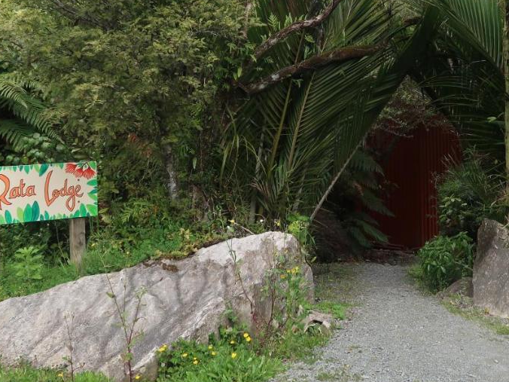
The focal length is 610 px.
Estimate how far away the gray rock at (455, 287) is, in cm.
536.3
